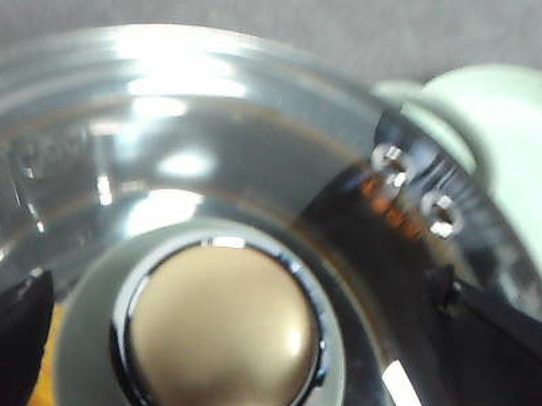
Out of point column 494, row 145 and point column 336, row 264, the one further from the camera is point column 494, row 145.
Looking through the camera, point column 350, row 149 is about 240mm away.
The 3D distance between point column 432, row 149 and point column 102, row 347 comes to 143mm.
